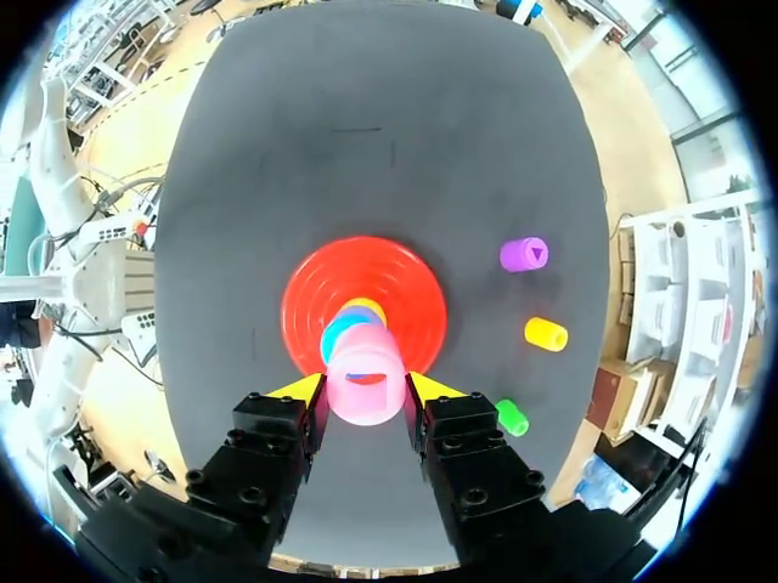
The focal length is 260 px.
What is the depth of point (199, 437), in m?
0.288
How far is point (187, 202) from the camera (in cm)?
27.1
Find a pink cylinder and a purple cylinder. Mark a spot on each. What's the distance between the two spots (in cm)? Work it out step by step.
Pink cylinder: at (366, 369), depth ≈ 10.6 cm
Purple cylinder: at (525, 254), depth ≈ 22.0 cm
Gap in the image plane ≈ 16.5 cm
Depth gap = 22.0 − 10.6 = 11.4 cm
Total distance = √(gap in the image plane² + depth gap²) = √(16.5² + 11.4²) = 20.1 cm
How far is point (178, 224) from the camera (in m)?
0.273
